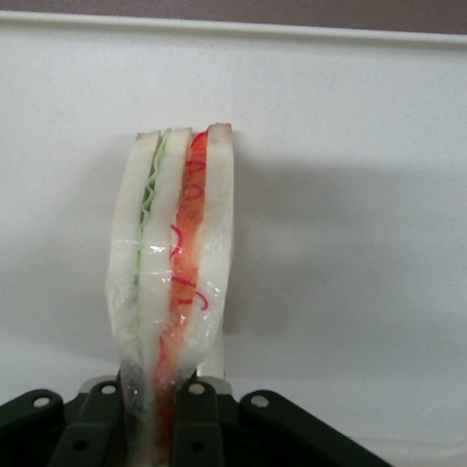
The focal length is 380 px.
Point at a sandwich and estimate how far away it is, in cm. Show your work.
Position in the image: (170, 271)
Opposite edges: (105, 288), (225, 299)
Apparent size = sqrt((225 - 105)^2 + (299 - 288)^2) = 121 px
Real size: about 4.3 cm
Distance = focal length * real size / apparent size = 380 * 4.3 / 121 = 13.5 cm
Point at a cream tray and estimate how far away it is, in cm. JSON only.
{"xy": [364, 195], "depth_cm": 20.3}
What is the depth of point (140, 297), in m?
0.133
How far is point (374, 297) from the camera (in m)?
0.223
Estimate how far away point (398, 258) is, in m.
0.214
